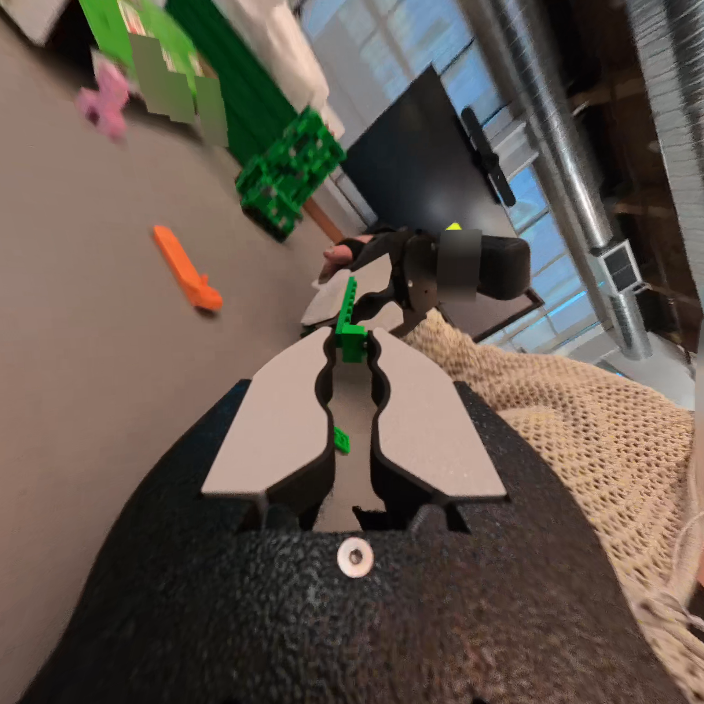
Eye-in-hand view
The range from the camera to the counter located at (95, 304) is 138mm.
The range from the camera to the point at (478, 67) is 3286mm.
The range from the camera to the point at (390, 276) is 273mm.
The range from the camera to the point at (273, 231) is 413mm.
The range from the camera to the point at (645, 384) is 4118mm.
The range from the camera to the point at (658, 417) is 280mm.
